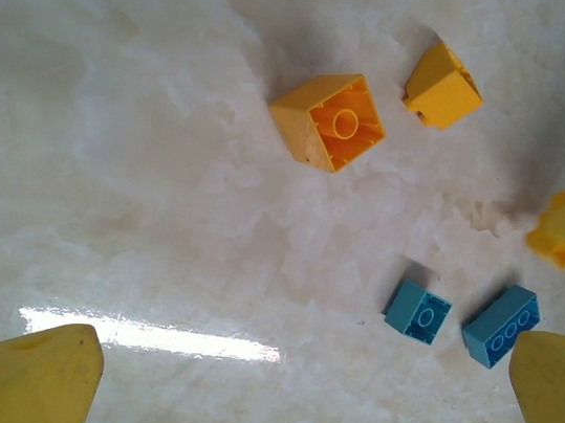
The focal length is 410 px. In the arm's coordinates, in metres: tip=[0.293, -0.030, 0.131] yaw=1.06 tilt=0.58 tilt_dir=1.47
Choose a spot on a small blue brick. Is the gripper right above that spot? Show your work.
Small blue brick: at (493, 331)
Going straight down, the gripper lands at: (175, 218)
Error right in the image: about 0.221 m
Error up in the image: about -0.114 m
Image right, in the arm's axes = (cos(yaw), sin(yaw)) = (cos(1.06), sin(1.06)) = (0.489, 0.872)
Image up, in the arm's axes = (-sin(yaw), cos(yaw)) = (-0.872, 0.489)
Move = error right * image right + error up * image up = 0.221 * (0.489, 0.872) + (-0.114) * (-0.872, 0.489) = (0.207, 0.137) m
Goal = tip + move = (0.293, -0.030) + (0.207, 0.137) = (0.500, 0.107) m
Distance to move = sqrt(0.207^2 + 0.137^2) = 0.248 m
Lined up (within 0.02 m)? 0.248 >= 0.02, so no
